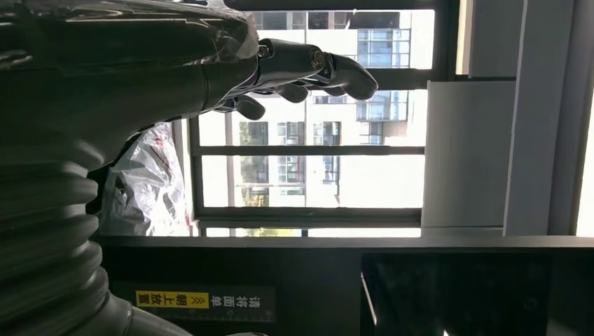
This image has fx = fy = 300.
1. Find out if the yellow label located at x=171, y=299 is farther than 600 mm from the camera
Nope.
